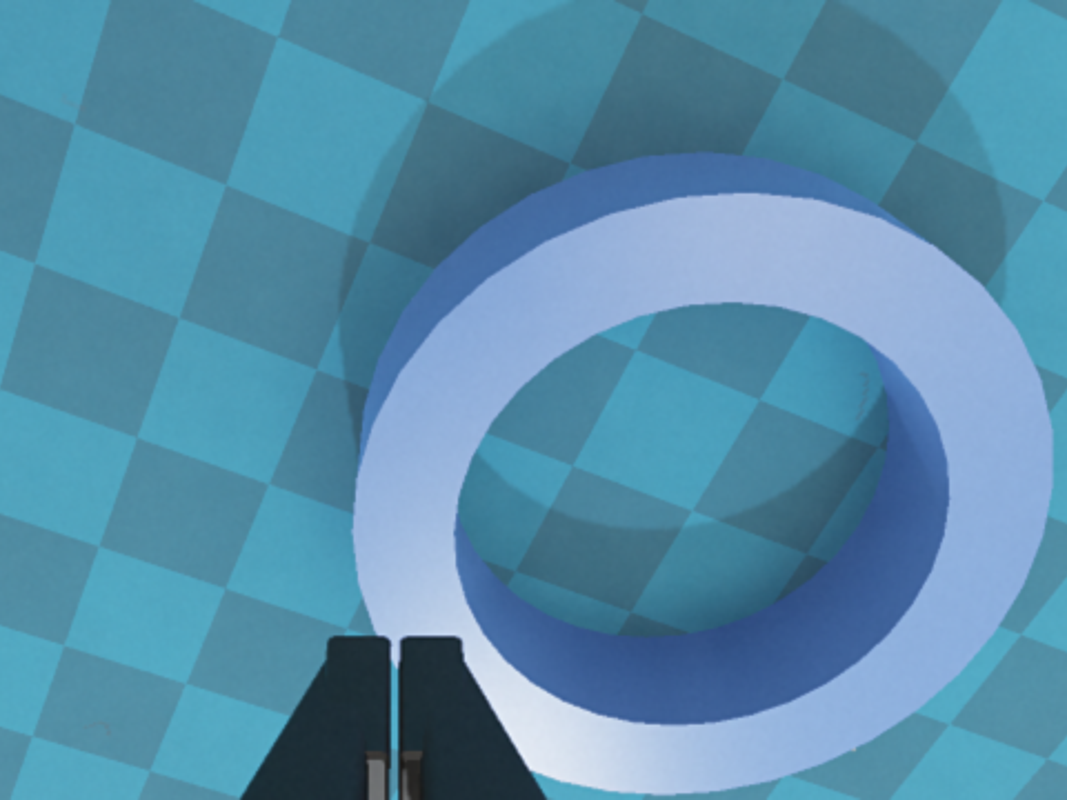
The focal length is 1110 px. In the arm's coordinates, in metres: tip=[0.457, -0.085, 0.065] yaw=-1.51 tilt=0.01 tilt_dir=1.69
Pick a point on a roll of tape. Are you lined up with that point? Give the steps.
Roll of tape: pixel (803, 645)
Where the gripper would land: (402, 424)
Offset right in the image ≈ 0.070 m
Offset up in the image ≈ -0.046 m
Image right, in the arm's axes = (cos(yaw), sin(yaw)) = (cos(-1.51), sin(-1.51)) = (0.061, -0.998)
Image up, in the arm's axes = (-sin(yaw), cos(yaw)) = (0.998, 0.061)
Move = offset right * image right + offset up * image up = 0.070 * (0.061, -0.998) + (-0.046) * (0.998, 0.061) = (-0.042, -0.073) m
Goal = tip + move = (0.457, -0.085) + (-0.042, -0.073) = (0.415, -0.158) m
Length of the move = sqrt((-0.042)^2 + (-0.073)^2) = 0.084 m
Lined up (within 0.02 m)? 0.084 >= 0.02, so no
